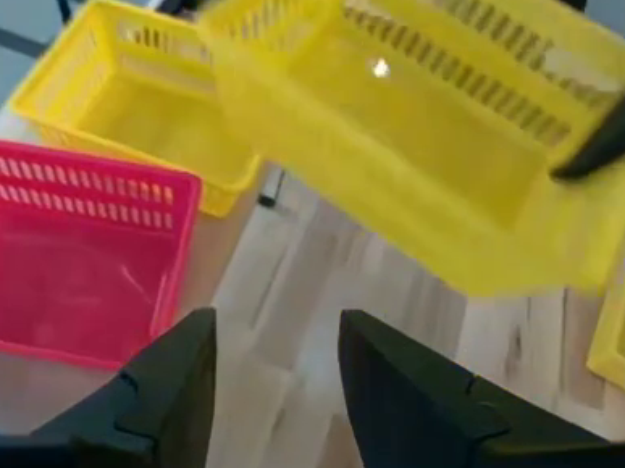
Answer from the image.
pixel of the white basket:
not in this picture
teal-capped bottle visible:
no
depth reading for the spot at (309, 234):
52.7 centimeters
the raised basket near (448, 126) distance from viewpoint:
28.4 centimeters
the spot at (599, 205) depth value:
20.6 centimeters
